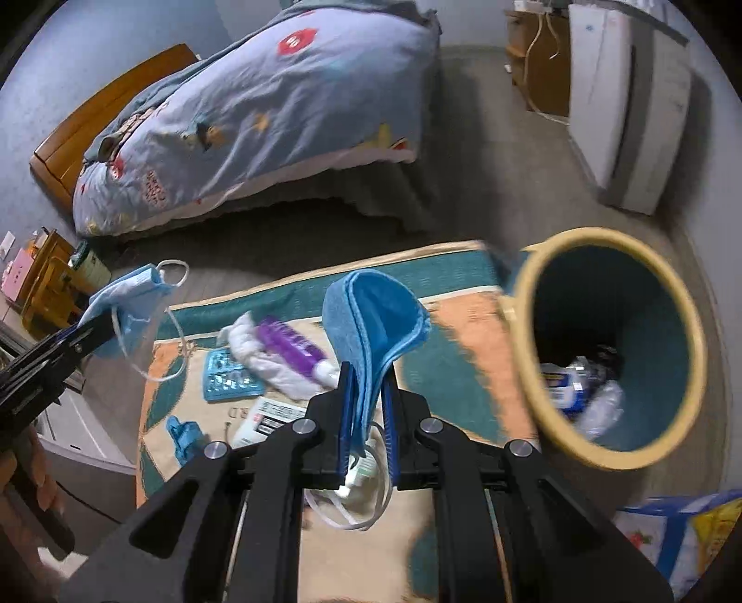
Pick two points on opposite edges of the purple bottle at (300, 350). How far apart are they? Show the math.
Real size: about 3.3 cm
Edges: (289, 365), (309, 340)
Size in the image = sqrt((309 - 289)^2 + (365 - 340)^2) = 32 px
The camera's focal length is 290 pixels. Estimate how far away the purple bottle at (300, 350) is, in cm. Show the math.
Depth = focal length * real size / size in the image = 290 * 3.3 / 32 = 29.9 cm
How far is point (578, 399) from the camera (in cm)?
31.9
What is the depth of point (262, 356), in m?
0.284
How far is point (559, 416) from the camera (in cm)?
17.3
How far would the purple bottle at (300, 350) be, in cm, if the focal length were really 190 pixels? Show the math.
Depth = focal length * real size / size in the image = 190 * 3.3 / 32 = 19.6 cm
